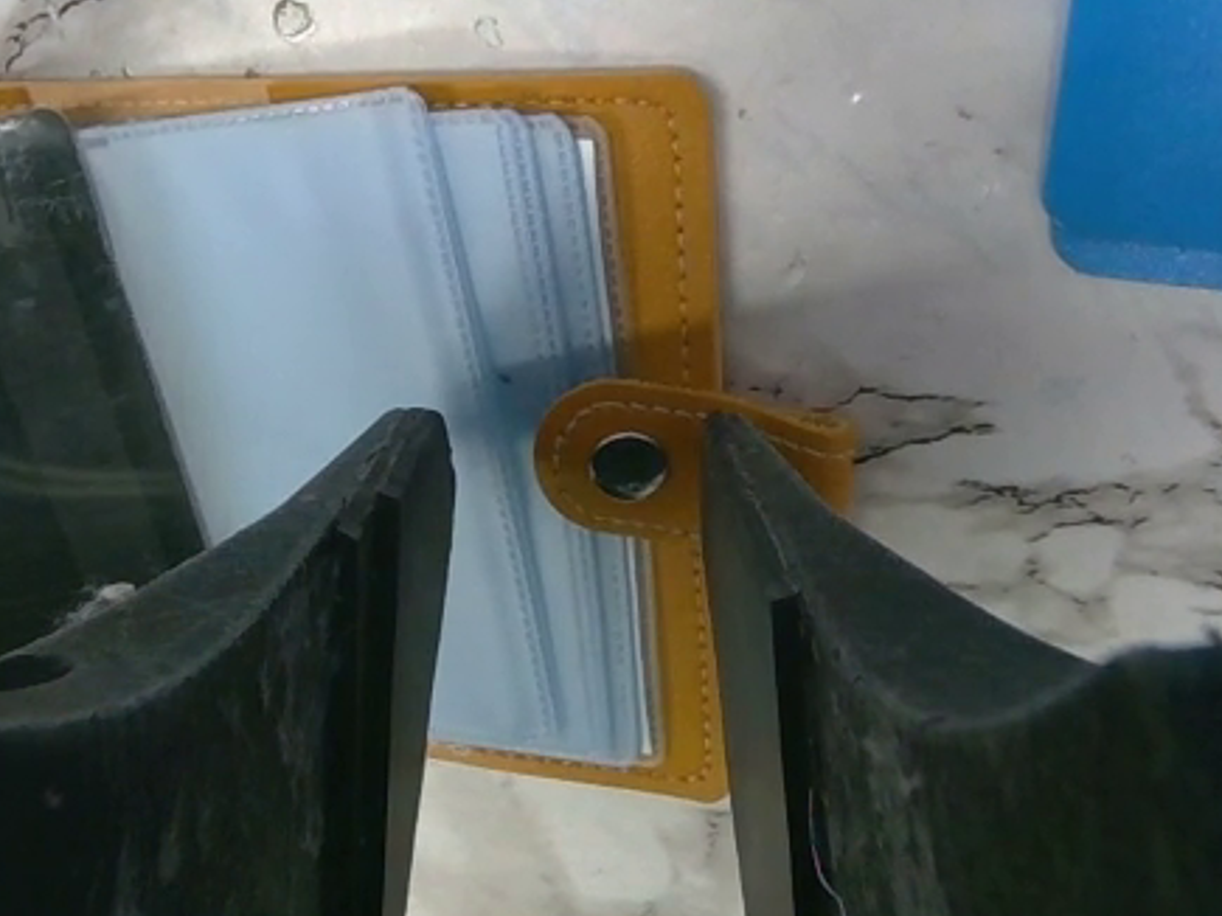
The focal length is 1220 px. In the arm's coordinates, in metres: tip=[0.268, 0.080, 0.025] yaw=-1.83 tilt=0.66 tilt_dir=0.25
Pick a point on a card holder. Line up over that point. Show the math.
Card holder: at (627, 116)
Spot straight below the gripper: (584, 426)
Gap right in the picture: about 0.003 m
Gap up in the picture: about 0.038 m
Picture right, in the arm's axes = (cos(yaw), sin(yaw)) = (cos(-1.83), sin(-1.83)) = (-0.256, -0.967)
Picture up, in the arm's axes = (-sin(yaw), cos(yaw)) = (0.967, -0.256)
Move = gap right * picture right + gap up * picture up = 0.003 * (-0.256, -0.967) + 0.038 * (0.967, -0.256) = (0.036, -0.013) m
Goal = tip + move = (0.268, 0.080) + (0.036, -0.013) = (0.304, 0.067) m
Distance to move = sqrt(0.036^2 + (-0.013)^2) = 0.038 m
Lined up before the move (within 0.02 m)? 0.038 >= 0.02, so no
